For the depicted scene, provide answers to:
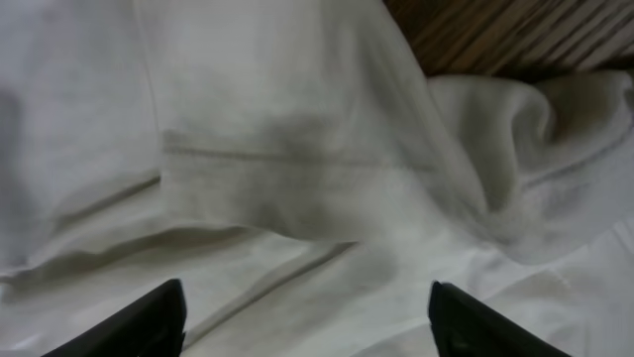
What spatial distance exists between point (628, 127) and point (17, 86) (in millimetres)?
198

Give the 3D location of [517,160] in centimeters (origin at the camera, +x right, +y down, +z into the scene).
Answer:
(6.5, -0.5, 10.1)

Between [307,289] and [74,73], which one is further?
[307,289]

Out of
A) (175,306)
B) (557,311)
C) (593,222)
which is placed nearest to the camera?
(175,306)

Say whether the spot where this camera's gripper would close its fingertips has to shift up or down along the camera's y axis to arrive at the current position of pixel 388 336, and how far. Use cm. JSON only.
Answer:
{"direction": "down", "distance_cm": 4.0}

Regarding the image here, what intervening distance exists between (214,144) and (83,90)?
47 millimetres

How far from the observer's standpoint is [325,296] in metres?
0.142

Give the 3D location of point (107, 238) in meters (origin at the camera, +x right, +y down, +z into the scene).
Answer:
(-0.089, 0.026, 0.137)

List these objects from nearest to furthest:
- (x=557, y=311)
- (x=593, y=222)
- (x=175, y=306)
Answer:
(x=175, y=306) → (x=593, y=222) → (x=557, y=311)

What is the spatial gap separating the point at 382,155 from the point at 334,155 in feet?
0.055

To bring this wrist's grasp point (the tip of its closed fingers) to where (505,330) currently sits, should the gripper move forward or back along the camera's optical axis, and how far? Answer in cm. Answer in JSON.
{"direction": "back", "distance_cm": 3.1}

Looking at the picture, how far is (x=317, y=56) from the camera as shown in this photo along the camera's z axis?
9.7 cm

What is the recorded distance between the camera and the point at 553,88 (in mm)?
96

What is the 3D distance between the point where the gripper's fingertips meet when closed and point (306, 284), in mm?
46

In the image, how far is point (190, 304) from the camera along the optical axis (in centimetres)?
15.2

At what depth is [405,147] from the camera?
4.27 inches

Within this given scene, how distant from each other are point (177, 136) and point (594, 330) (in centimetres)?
19.0

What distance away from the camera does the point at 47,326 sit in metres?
0.168

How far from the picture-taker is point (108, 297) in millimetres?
154

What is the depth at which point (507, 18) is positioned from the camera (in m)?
0.089

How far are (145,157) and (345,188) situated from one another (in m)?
0.075

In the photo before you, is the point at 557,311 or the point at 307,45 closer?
the point at 307,45

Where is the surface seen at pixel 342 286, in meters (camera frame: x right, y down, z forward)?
(0.012, 0.047, 0.139)

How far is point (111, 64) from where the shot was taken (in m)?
0.104

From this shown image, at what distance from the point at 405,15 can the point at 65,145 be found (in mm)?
127

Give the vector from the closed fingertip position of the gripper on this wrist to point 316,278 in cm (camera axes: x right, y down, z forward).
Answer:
(0.1, 0.8, 4.3)
